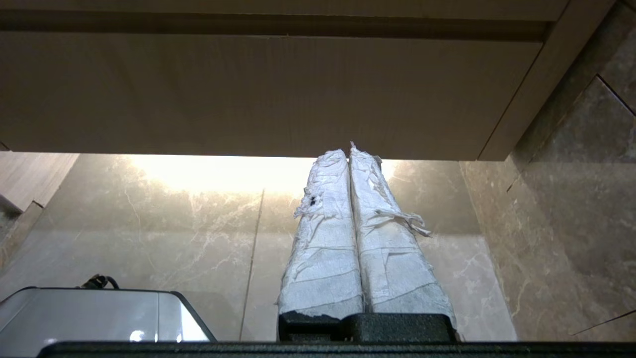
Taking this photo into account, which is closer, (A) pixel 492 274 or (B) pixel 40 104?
(B) pixel 40 104

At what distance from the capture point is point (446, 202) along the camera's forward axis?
89.7 cm

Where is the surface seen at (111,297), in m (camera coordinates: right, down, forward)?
(-0.312, 0.175, 0.469)

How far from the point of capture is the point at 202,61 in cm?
52.1

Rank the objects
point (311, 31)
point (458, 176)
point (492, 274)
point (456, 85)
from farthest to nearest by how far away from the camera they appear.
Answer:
1. point (458, 176)
2. point (492, 274)
3. point (456, 85)
4. point (311, 31)

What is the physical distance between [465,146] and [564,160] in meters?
0.172

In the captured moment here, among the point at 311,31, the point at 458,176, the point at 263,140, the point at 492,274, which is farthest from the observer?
the point at 458,176

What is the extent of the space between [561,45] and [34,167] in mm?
1191

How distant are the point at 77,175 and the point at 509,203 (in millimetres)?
1174

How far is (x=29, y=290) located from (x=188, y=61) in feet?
1.408

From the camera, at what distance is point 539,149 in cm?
61.4

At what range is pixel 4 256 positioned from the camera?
765mm

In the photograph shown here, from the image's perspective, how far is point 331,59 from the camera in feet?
1.696

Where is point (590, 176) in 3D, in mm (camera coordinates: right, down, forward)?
(429, -6, 499)

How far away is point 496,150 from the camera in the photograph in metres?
0.675

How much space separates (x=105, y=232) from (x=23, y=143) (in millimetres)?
272

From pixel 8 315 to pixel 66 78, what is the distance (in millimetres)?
382

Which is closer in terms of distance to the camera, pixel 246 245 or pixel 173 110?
pixel 173 110

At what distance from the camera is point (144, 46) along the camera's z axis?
1.644ft

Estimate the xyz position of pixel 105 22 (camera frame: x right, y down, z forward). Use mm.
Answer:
(-322, -236, 471)

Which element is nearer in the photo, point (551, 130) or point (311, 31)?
point (311, 31)

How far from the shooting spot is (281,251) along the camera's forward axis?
2.610ft

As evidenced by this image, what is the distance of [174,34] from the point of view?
1.593 feet
